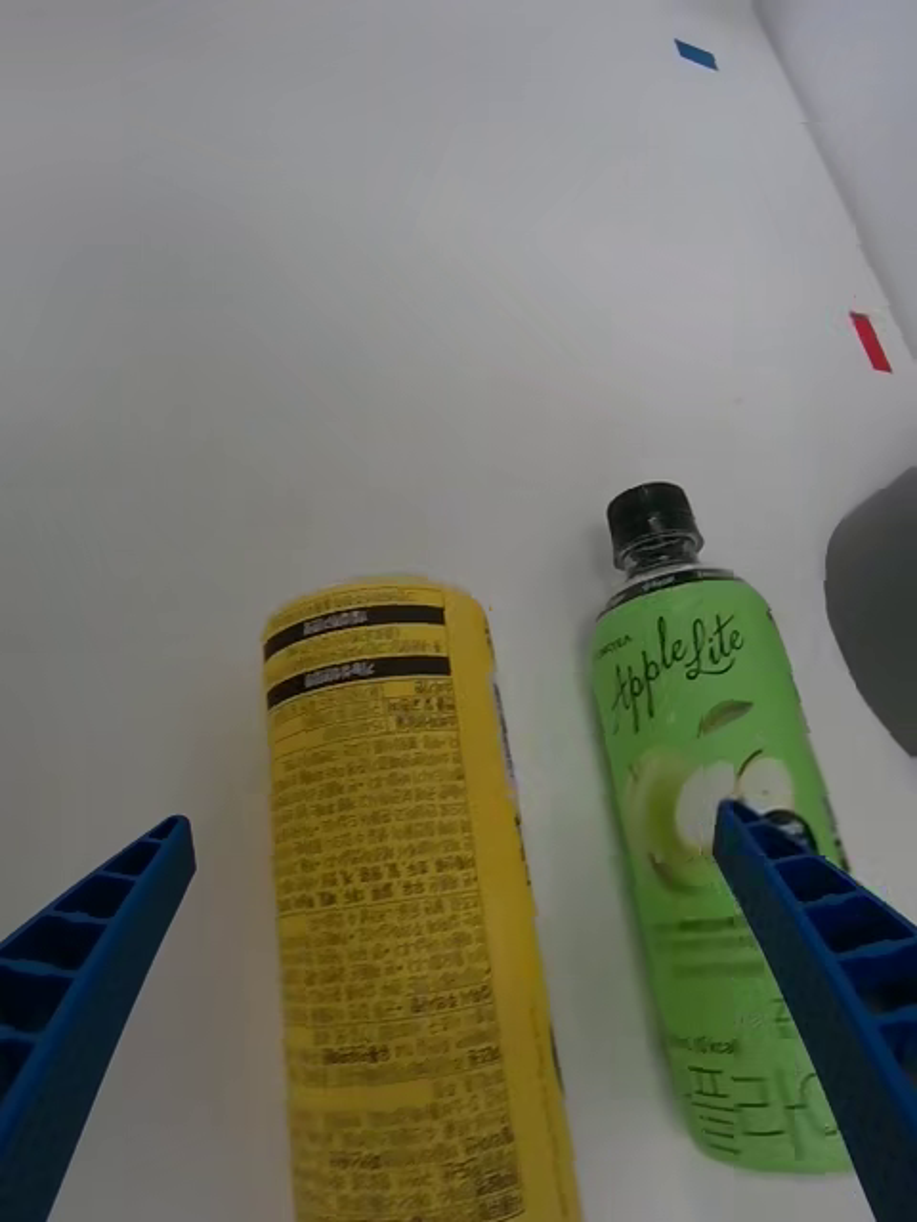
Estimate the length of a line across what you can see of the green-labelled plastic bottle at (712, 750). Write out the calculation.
Actual span ≈ 20.2 cm
Opposite edges: (658, 484), (799, 1173)
Span in the image = √((799 − 658)² + (1173 − 484)²) = 703 px
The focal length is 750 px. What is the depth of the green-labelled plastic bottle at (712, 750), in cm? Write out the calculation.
Distance = focal length × actual span / span in the image = 750 × 20.2 / 703 = 21.6 cm
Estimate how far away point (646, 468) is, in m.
0.34
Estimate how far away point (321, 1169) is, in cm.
14.9
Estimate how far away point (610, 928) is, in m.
0.24
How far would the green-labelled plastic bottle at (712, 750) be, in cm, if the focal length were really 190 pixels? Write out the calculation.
Distance = focal length × actual span / span in the image = 190 × 20.2 / 703 = 5.5 cm
